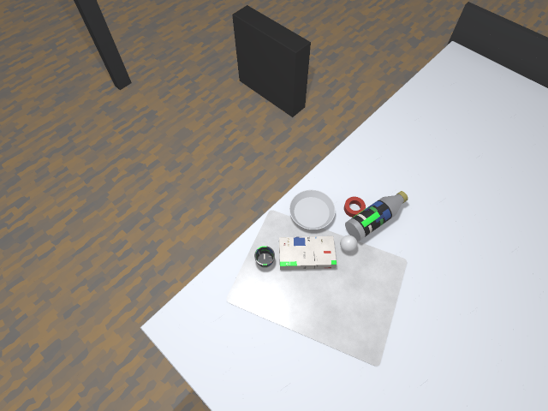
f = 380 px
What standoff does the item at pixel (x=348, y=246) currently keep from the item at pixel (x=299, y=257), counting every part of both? 15 millimetres.
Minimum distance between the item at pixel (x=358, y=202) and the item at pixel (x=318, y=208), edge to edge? 29 millimetres.
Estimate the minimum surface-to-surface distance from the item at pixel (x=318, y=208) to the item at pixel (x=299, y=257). 21 millimetres.
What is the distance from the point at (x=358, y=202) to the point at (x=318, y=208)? 107 millimetres.
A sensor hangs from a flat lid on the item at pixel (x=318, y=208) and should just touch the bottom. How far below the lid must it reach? 16 millimetres.
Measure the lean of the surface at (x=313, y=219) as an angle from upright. 90 degrees.
